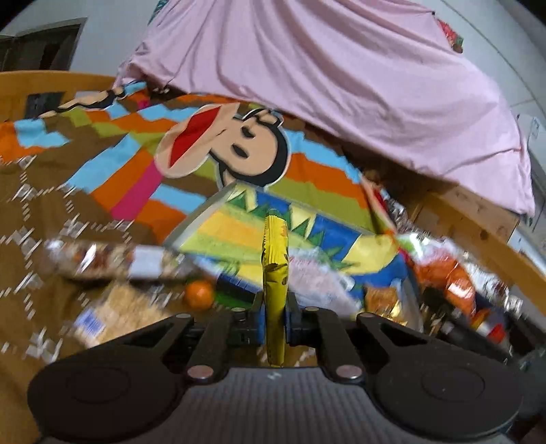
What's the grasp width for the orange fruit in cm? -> Approx. 3.4 centimeters
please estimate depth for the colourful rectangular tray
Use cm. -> Approx. 37.9 centimeters
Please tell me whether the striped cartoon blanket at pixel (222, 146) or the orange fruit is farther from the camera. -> The striped cartoon blanket
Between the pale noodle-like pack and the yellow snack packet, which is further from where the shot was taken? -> The pale noodle-like pack
